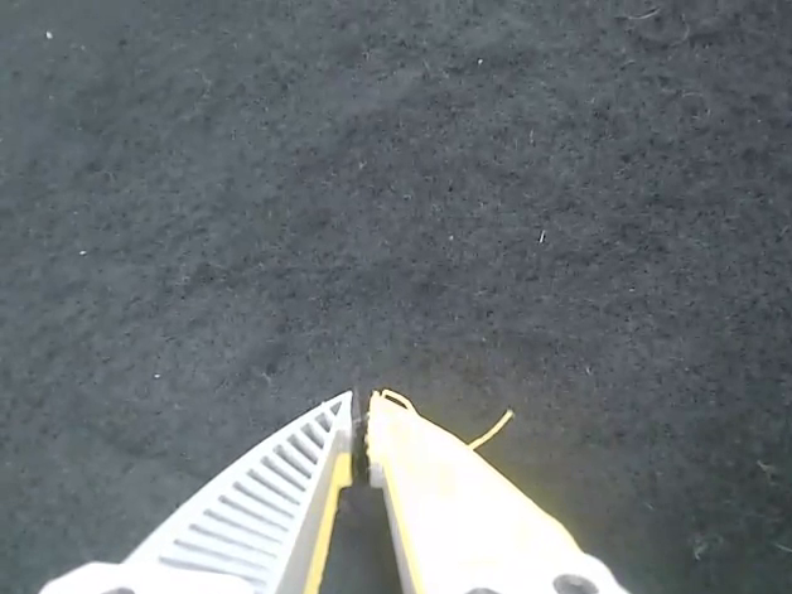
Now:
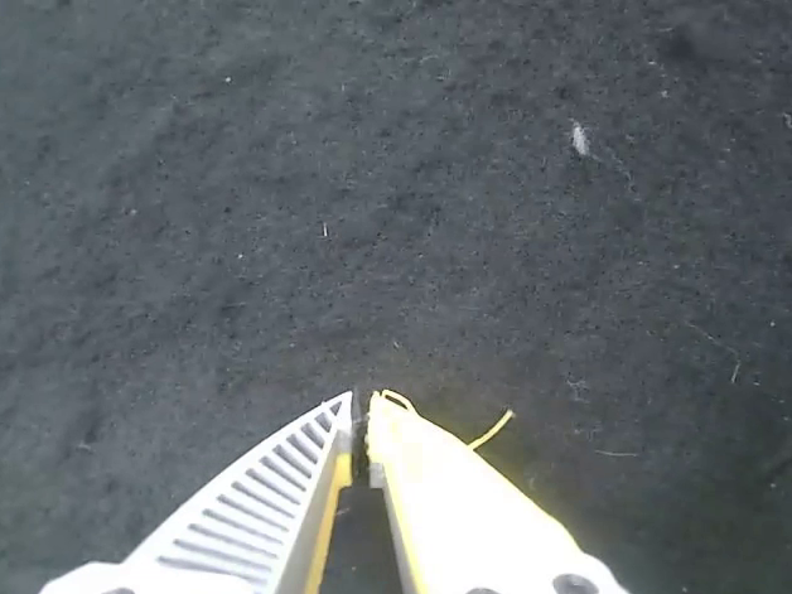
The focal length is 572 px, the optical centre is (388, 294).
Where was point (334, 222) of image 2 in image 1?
[552, 231]
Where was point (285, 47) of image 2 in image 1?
[545, 43]
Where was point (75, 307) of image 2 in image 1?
[282, 240]
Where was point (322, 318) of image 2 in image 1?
[517, 322]
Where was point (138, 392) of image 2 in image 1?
[323, 340]
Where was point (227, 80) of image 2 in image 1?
[480, 60]
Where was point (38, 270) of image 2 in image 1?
[256, 195]
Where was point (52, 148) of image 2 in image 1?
[295, 80]
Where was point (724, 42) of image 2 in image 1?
out of view
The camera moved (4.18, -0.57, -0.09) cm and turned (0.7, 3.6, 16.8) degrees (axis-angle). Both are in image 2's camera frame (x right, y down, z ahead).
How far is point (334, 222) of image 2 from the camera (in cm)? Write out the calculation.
Same point in image 1: (552, 231)
Lens distortion: small
With the camera's turn undone = (552, 231) rotated by (-0.7, -3.6, -16.8) degrees = (490, 200)
Parallax in x = 490 - 334 = 156 px
Pixels from centre = 490 - 388 = 102 px
Depth = (focal length * move right - pixels from centre * move ahead) / parallax = (572 * 4.18 - 102 * (-0.09)) / 156 = (2390.96 - (-9.18)) / 156 = 2400.14 / 156 = 15.4 cm
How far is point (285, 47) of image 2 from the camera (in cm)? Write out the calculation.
Same point in image 1: (545, 43)
Lens distortion: small
With the camera's turn undone = (545, 43) rotated by (-0.7, -3.6, -16.8) degrees = (430, 25)
Parallax in x = 430 - 285 = 145 px
Pixels from centre = 430 - 388 = 42 px
Depth = (focal length * move right - pixels from centre * move ahead) / parallax = (572 * 4.18 - 42 * (-0.09)) / 145 = (2390.96 - (-3.78)) / 145 = 2394.74 / 145 = 16.5 cm
